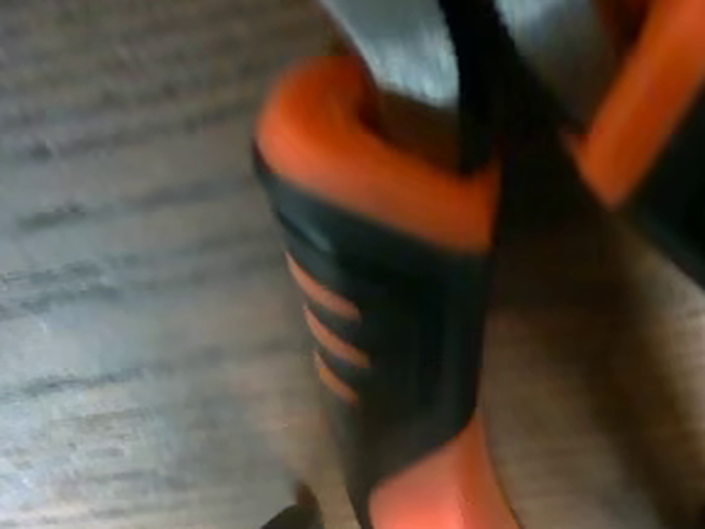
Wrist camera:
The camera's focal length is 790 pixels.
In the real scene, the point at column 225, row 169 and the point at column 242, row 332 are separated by 1.9 cm, point to point.
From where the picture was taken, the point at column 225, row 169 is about 7.3 cm away.
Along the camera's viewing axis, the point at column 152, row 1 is 6.5 cm out.
